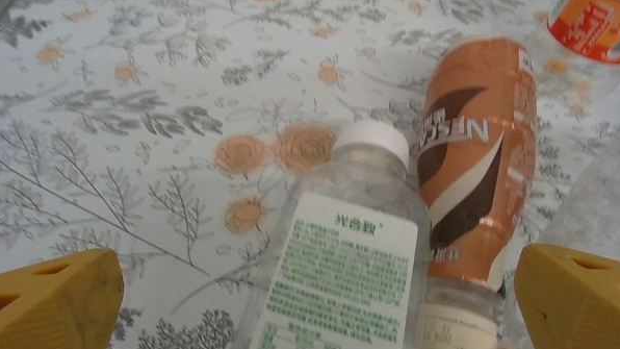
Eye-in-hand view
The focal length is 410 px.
Sweeping the brown coffee bottle at <478, 144> farther from the orange-labelled bottle at <604, 21>: fingers go on which side of the brown coffee bottle at <478, 144>, right or left, in the camera view?
[a] left [b] right

[b]

Scanning the gripper left-to-right across the camera view, does it line up with the brown coffee bottle at <478, 144> before or after crossing where it is now?
[a] before [b] after

[b]

